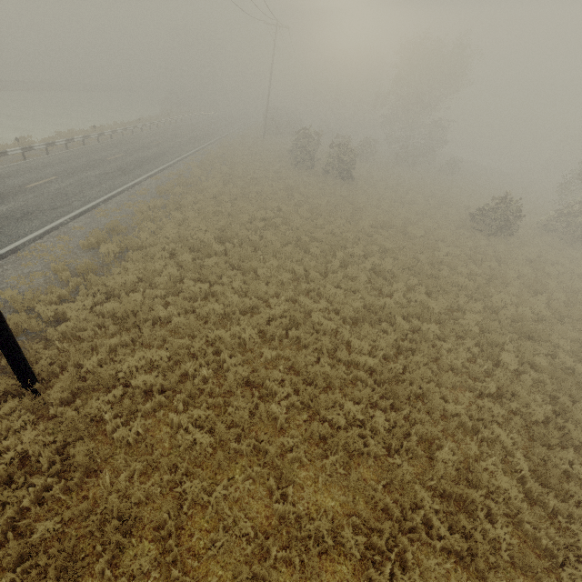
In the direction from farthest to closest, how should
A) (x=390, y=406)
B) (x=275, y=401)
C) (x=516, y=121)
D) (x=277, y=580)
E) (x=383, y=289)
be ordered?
(x=516, y=121) > (x=383, y=289) > (x=390, y=406) > (x=275, y=401) > (x=277, y=580)

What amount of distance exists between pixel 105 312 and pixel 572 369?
15.4 metres

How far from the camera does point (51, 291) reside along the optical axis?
354 inches

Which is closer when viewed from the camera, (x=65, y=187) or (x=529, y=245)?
(x=65, y=187)

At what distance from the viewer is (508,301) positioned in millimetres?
12477

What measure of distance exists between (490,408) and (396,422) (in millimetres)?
3096

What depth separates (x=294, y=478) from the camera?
583 centimetres

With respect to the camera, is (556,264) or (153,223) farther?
(556,264)

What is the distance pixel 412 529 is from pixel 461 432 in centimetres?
296

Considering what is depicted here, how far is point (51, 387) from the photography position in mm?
6918

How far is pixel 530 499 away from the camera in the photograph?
6.32m

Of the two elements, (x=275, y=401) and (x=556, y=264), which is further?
(x=556, y=264)

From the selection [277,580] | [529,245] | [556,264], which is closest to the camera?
[277,580]

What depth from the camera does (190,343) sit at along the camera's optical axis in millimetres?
8180

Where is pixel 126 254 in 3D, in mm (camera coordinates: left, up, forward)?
(6518, 1462, 11555)

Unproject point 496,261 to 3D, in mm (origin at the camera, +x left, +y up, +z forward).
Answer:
(-12002, 1730, 17031)

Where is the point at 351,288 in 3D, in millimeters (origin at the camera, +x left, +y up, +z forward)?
(-2456, 92, 11820)

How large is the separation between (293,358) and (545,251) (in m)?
19.6

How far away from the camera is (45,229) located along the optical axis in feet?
39.7

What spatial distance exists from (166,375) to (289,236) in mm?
9306

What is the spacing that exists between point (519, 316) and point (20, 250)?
1934cm

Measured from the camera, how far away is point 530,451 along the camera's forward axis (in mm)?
7355
